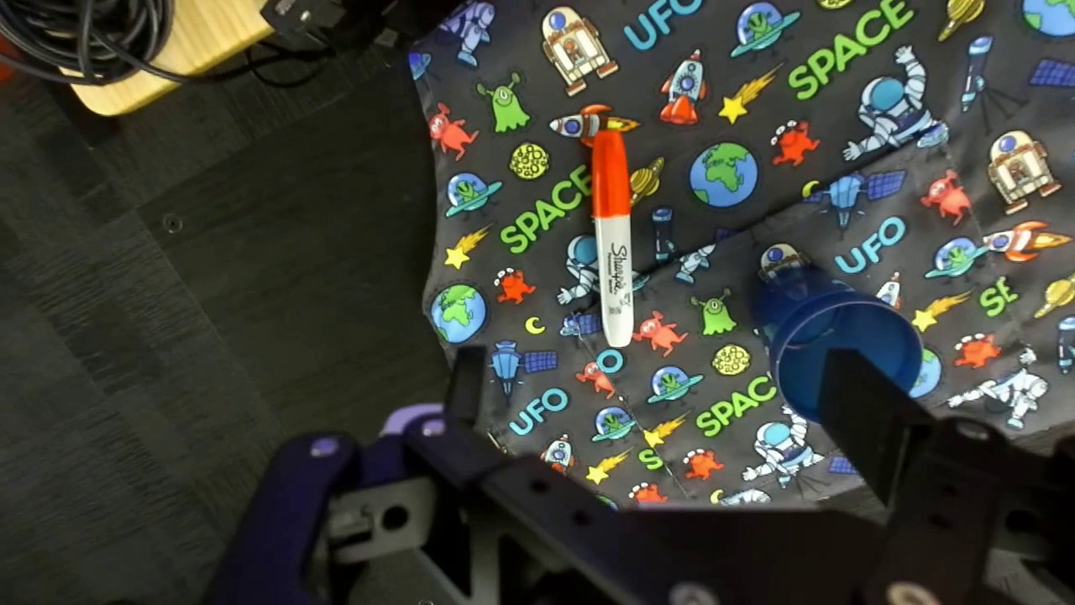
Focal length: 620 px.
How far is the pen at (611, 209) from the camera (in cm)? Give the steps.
Real span ≈ 13.9 cm
Endpoints: (610, 129), (615, 347)
Span in the image = √((615 − 610)² + (347 − 129)²) = 218 px
Depth = focal length × real span ÷ span in the image = 620 × 13.9 ÷ 218 = 39.5 cm
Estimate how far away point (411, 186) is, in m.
0.39
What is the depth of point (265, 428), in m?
1.39
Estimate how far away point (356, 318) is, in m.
0.43
